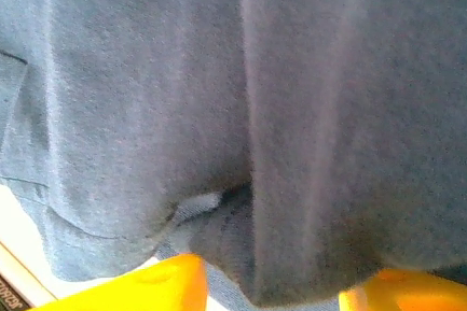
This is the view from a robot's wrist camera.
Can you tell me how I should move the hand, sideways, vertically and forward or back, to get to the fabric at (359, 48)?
1.3 centimeters to the right, 5.3 centimeters up and 0.4 centimeters back from the fingertips.

